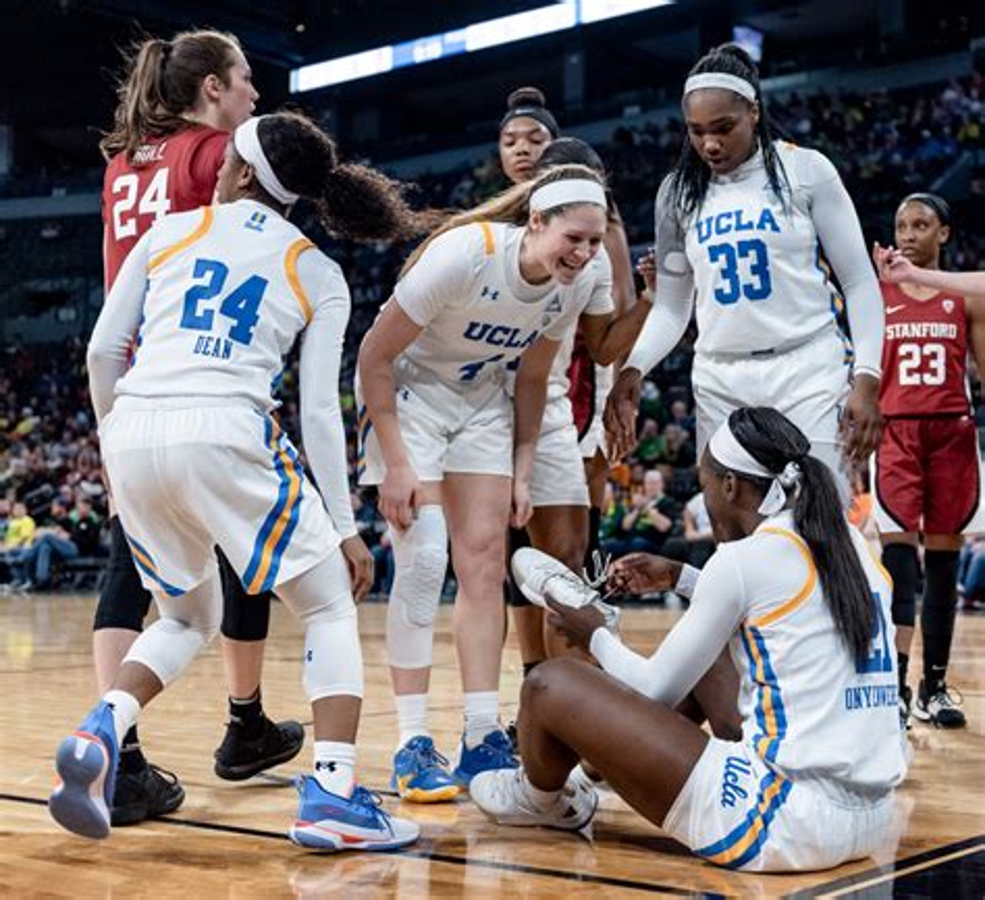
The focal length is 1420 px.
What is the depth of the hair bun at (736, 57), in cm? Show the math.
Edge pixels: (708, 53), (759, 61)
Actual size ≈ 13.0 cm
Size in the image = sqrt((759 - 708)^2 + (61 - 53)^2) = 52 px
Depth = focal length * actual size / size in the image = 1420 * 13.0 / 52 = 355.0 cm
